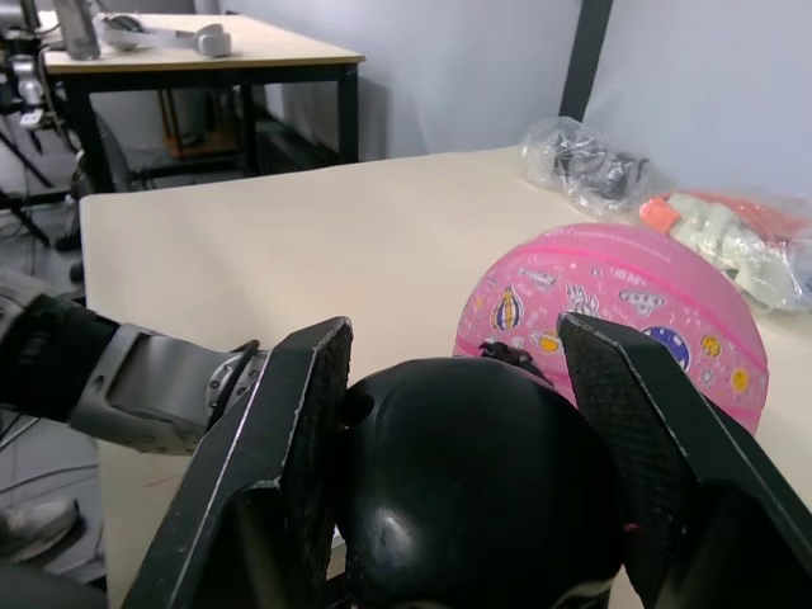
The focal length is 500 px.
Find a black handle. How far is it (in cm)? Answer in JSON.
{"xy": [470, 496], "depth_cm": 6.4}
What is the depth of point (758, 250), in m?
0.502
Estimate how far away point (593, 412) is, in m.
0.084
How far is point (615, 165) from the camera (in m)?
0.681
